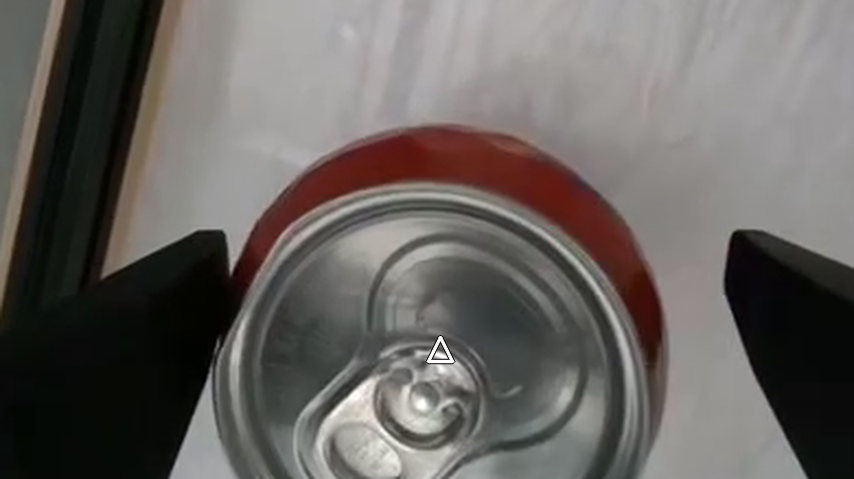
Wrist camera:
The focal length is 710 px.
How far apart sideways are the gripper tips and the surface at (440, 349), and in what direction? left by 5 mm
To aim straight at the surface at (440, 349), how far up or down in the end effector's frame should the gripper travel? down by 5 mm
